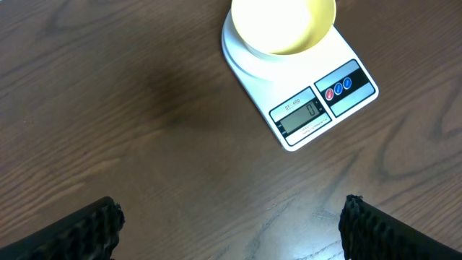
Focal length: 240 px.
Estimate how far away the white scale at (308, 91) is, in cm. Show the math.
Physical size ≈ 15.2 cm
Edges: (247, 92), (338, 31)
Size in pixels = sqrt((338 - 247)^2 + (92 - 31)^2) = 110 px
Distance from the camera = focal length * physical size / size in pixels = 240 * 15.2 / 110 = 33.2 cm
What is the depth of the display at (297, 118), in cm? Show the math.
Physical size ≈ 5.1 cm
Edges: (284, 127), (315, 107)
Size in pixels = sqrt((315 - 284)^2 + (127 - 107)^2) = 37 px
Distance from the camera = focal length * physical size / size in pixels = 240 * 5.1 / 37 = 33.1 cm
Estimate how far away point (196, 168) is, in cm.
32.1
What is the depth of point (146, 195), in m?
0.318
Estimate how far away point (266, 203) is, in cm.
30.9
